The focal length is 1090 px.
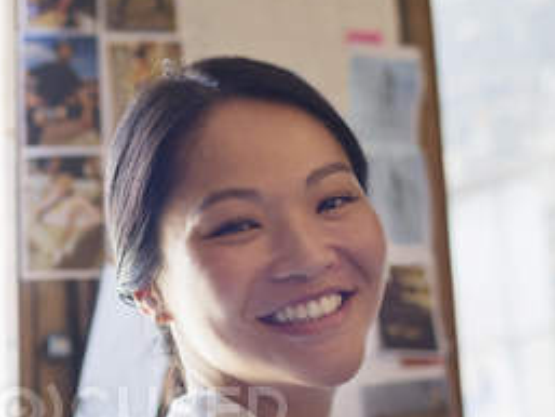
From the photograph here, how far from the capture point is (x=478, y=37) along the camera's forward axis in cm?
229

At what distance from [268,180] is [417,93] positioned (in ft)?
3.90

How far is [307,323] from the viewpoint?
2.61 ft

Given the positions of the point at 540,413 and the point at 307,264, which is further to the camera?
the point at 540,413

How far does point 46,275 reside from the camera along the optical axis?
5.02ft

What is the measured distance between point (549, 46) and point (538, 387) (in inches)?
28.3

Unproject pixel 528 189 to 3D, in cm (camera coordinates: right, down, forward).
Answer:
(53, -4, 244)

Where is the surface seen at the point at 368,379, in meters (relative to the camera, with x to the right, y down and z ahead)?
(0.15, 0.28, 1.79)

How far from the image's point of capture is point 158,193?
0.81m

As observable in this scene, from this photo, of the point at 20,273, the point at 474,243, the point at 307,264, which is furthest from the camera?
the point at 474,243

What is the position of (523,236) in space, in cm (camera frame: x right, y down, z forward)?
(51, 6, 241)

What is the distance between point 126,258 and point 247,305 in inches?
4.5

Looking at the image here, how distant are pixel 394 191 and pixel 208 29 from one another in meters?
0.42

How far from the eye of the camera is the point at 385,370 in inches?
71.3

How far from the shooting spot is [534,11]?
2.37 m

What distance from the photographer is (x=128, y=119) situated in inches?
33.6

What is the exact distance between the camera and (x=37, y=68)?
1.59 metres

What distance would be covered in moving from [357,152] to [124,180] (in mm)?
194

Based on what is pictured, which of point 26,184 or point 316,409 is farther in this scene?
point 26,184

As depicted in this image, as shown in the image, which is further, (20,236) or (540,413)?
(540,413)

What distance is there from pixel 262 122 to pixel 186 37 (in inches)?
37.5

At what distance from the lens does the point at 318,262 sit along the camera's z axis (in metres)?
0.80

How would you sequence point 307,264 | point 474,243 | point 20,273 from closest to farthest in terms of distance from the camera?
point 307,264
point 20,273
point 474,243
